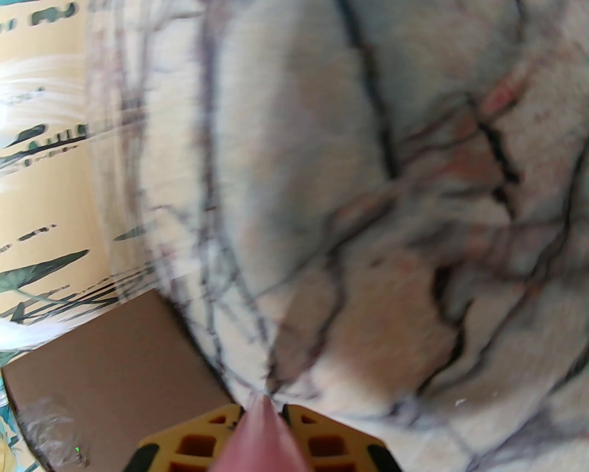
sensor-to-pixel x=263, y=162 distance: 9.2 cm.
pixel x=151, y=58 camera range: 12.7 cm.
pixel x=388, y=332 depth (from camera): 7.6 cm.
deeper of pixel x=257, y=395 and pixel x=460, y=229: Pixel x=257, y=395.
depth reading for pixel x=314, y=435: 6.6 cm.
